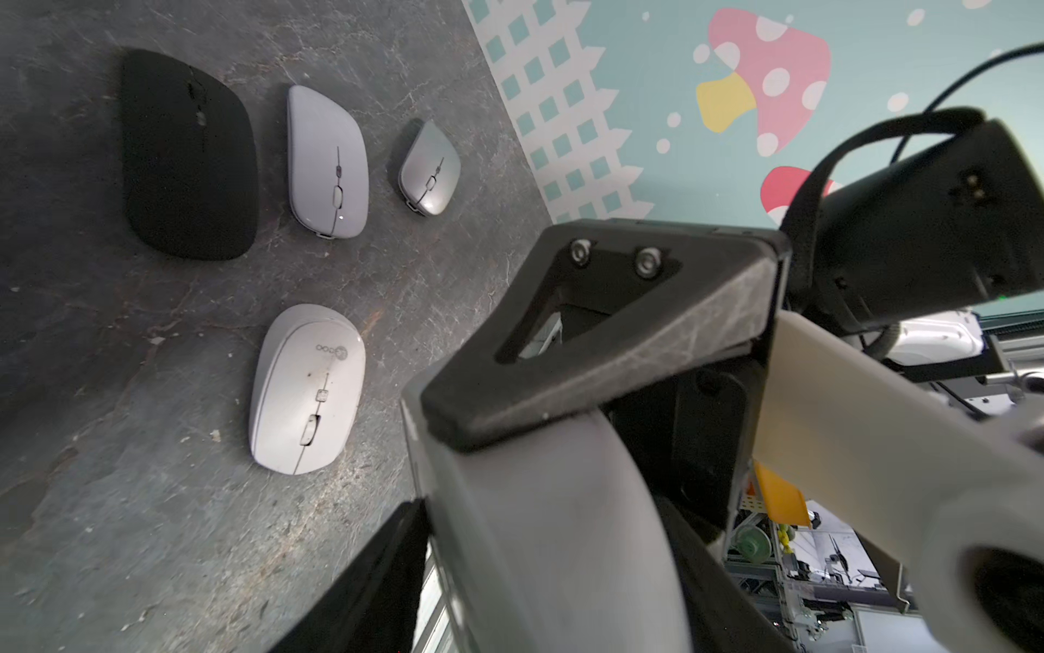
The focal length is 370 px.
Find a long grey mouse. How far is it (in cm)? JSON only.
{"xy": [327, 161], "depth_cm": 26.6}
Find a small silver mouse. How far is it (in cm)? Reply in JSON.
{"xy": [430, 170], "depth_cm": 36.5}
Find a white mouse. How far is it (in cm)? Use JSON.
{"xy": [308, 390], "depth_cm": 21.6}
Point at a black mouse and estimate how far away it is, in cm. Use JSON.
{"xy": [186, 153], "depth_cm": 19.6}
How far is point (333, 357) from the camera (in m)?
0.23
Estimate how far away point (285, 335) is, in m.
0.22
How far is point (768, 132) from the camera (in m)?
0.53
